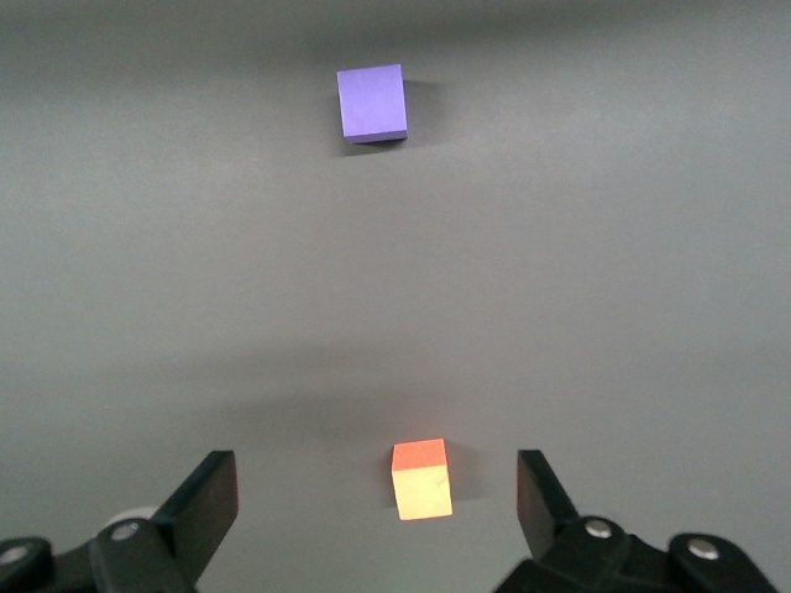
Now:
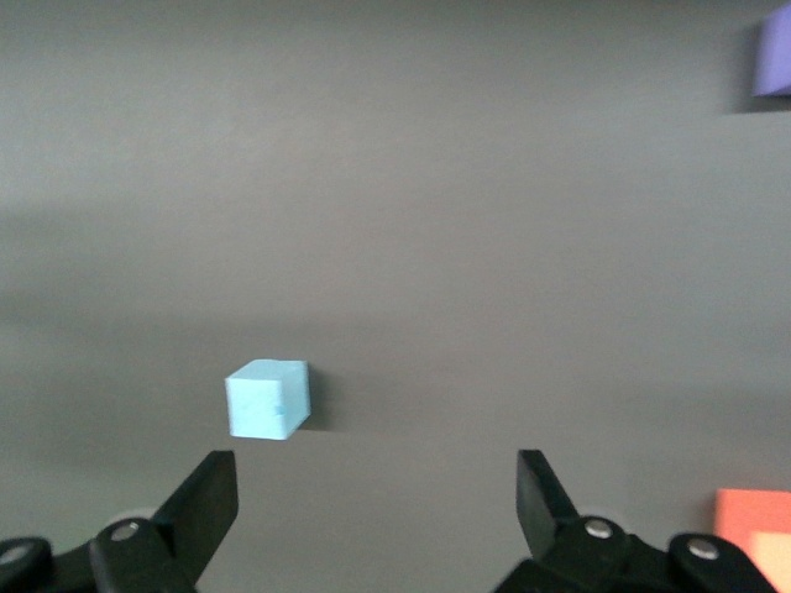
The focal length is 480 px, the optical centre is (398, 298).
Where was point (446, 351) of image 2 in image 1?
[166, 363]
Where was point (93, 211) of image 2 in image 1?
out of view
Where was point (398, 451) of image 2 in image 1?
[145, 451]
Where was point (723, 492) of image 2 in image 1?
[394, 448]
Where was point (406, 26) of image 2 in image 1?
[82, 108]
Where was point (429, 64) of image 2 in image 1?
[106, 137]
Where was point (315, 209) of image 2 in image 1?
[38, 259]
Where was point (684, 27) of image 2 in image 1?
[286, 100]
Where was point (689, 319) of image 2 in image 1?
[339, 317]
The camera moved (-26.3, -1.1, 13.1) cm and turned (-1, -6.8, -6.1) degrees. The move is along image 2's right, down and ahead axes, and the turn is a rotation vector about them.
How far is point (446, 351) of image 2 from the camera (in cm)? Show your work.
In image 1: (166, 363)
Lens distortion: small
With the camera's turn undone = (166, 363) rotated by (1, 6.8, 6.1) degrees = (228, 331)
Disparity in x = 228 - 446 = -218 px
Pixels from centre = 228 - 398 = -170 px
Depth = (focal length · move right - pixels from centre · move ahead) / disparity = (480 · (-26.3) - (-170) · 13.1) / (-218) = (-12624 - (-2227)) / (-218) = -10397 / (-218) = 47.7 cm
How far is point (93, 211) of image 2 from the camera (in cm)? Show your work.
In image 1: out of view, so can't triangulate
Depth by eye ≈ 50.6 cm
